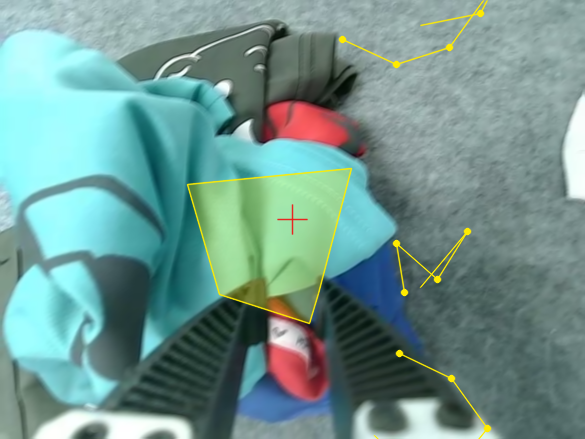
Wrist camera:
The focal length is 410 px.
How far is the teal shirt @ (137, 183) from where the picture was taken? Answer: 114 mm
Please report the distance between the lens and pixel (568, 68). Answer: 249 mm
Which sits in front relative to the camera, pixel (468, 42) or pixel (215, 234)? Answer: Pixel (215, 234)
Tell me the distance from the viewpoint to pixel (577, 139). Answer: 234 mm
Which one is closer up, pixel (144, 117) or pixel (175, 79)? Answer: Pixel (144, 117)
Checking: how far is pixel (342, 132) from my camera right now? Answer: 198 mm
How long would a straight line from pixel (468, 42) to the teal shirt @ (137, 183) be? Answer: 240 mm
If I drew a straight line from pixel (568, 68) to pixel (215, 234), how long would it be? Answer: 243 mm
